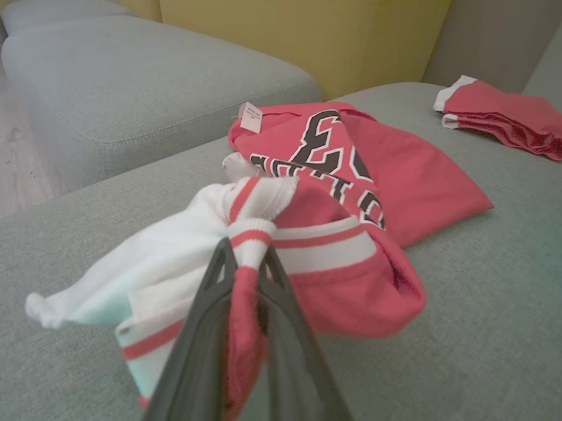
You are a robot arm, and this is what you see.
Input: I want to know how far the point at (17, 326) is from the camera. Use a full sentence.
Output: The point at (17, 326) appears at a camera distance of 15.0 centimetres.
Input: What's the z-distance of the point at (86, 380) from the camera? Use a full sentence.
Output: From the viewpoint of this photo, the point at (86, 380) is 13.4 centimetres away.
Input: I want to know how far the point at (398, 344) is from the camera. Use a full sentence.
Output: From where the picture was taken, the point at (398, 344) is about 17.1 centimetres away.
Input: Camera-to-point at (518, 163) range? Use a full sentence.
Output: From the lens, the point at (518, 163) is about 34.9 centimetres away.
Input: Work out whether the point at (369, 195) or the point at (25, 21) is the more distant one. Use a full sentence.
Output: Of the point at (369, 195) and the point at (25, 21), the one farther from the camera is the point at (25, 21).
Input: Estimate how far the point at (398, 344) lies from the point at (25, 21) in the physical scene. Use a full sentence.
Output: As the crow flies, the point at (25, 21) to the point at (398, 344) is 183.0 centimetres.
